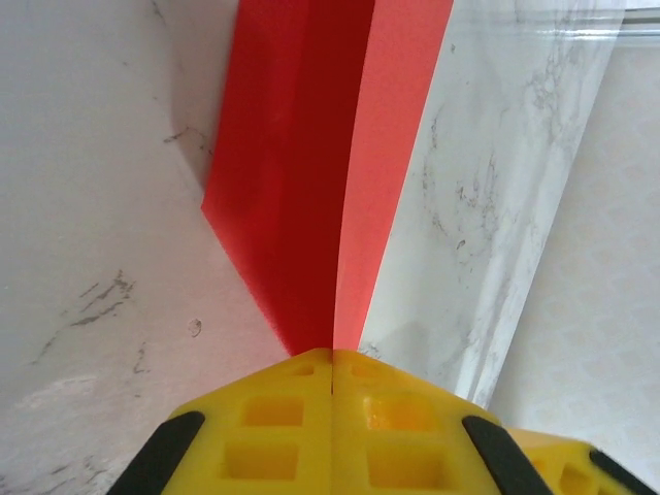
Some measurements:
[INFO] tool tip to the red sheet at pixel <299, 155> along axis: 0.025 metres
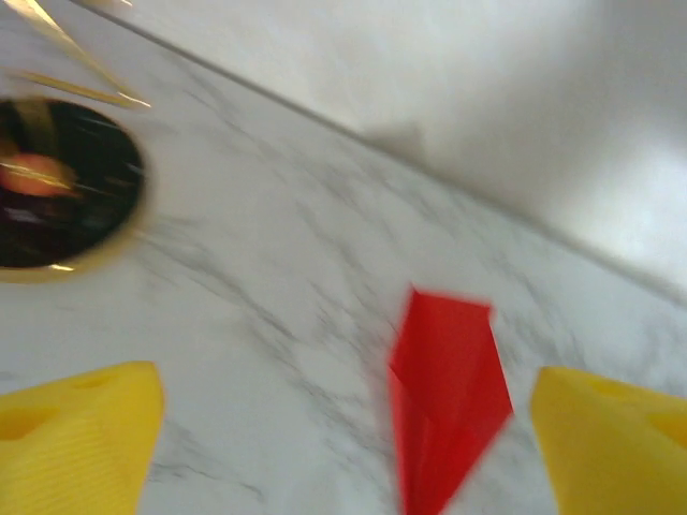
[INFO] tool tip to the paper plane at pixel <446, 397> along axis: 0.163 metres
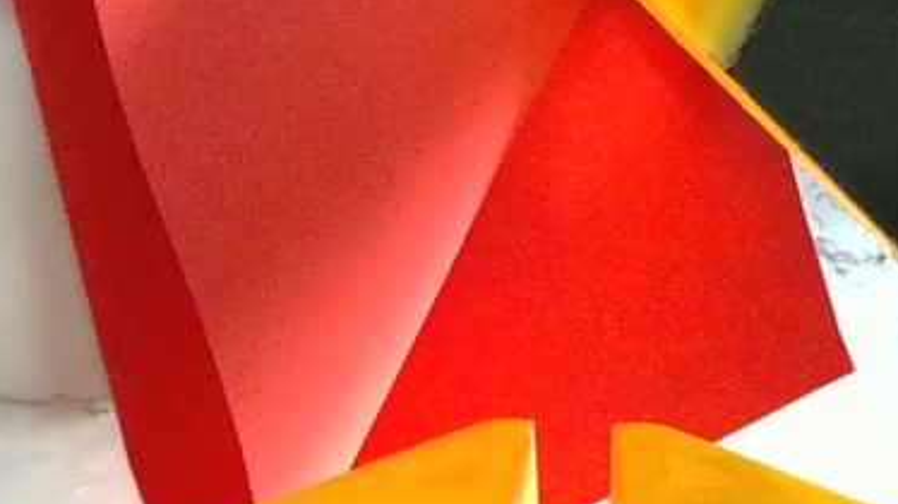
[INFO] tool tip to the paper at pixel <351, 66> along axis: 0.024 metres
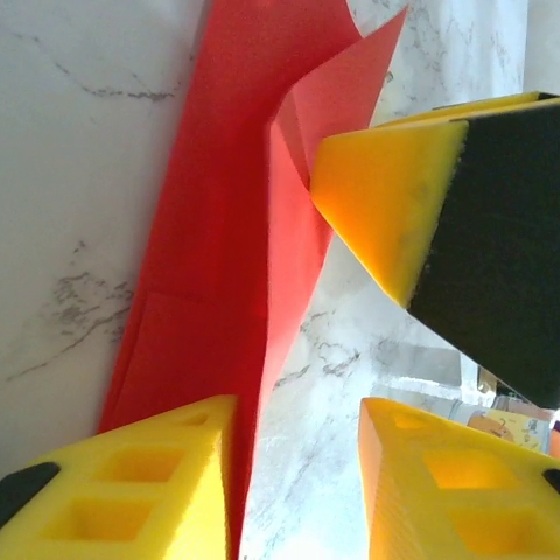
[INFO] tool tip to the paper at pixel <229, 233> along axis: 0.023 metres
